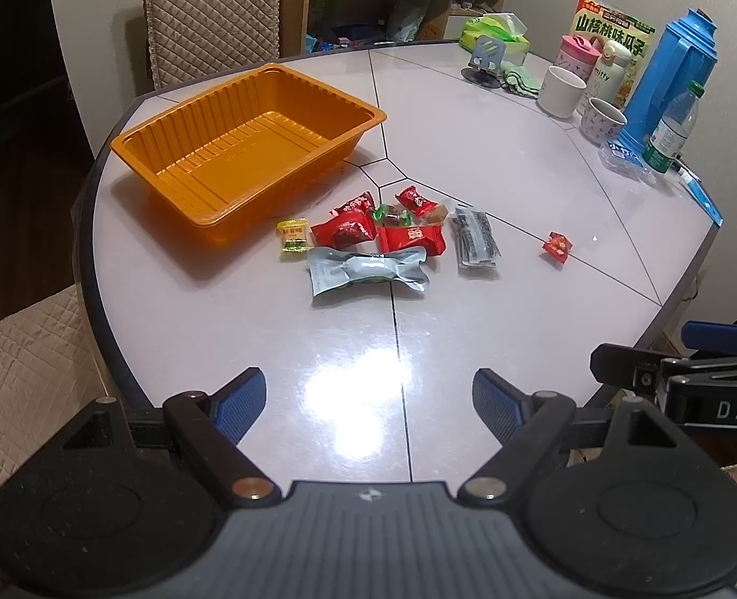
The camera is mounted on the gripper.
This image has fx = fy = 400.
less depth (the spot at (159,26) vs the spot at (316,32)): the spot at (159,26)
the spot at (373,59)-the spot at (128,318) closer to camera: the spot at (128,318)
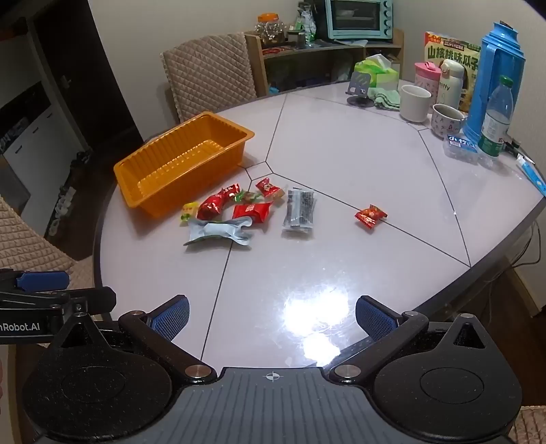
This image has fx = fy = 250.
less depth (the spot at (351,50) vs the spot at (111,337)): the spot at (111,337)
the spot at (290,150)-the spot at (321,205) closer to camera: the spot at (321,205)
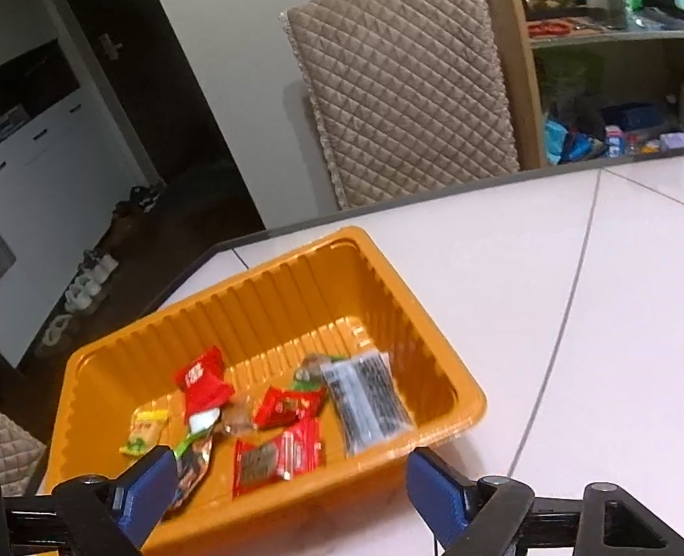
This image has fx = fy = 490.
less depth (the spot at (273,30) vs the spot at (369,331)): the spot at (369,331)
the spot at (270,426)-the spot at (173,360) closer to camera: the spot at (270,426)
